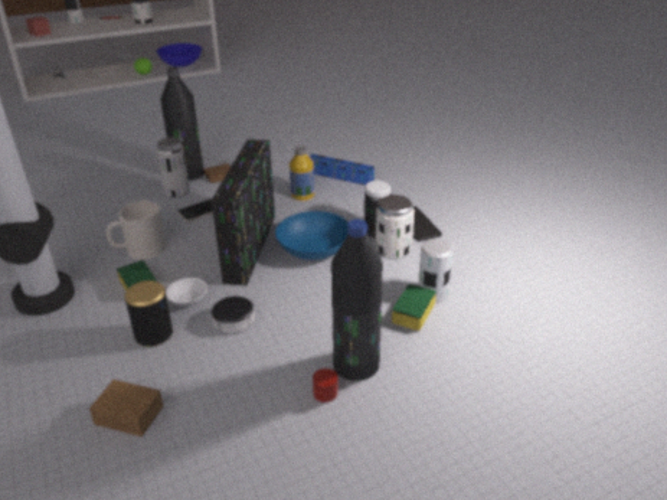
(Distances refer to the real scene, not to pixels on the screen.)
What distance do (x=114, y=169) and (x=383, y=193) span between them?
861 mm

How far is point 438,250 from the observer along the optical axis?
1.291 meters

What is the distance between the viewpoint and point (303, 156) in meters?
1.653

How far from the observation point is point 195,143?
1762 millimetres

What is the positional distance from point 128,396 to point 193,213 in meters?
0.648

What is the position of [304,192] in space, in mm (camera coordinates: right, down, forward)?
(-77, -154, 1692)

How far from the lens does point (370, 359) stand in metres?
1.144

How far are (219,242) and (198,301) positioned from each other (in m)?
0.130

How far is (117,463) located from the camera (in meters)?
1.034

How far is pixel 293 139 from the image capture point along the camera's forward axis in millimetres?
2034

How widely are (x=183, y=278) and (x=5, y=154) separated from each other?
421mm

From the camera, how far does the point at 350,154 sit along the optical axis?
1.934 metres

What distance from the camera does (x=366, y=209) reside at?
151.5cm

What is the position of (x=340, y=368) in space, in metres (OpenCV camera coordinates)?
(0.013, 0.214, 1.162)

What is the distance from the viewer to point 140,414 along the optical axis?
3.479ft

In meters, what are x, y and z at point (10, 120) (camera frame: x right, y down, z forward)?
(-1.095, -0.442, 2.185)
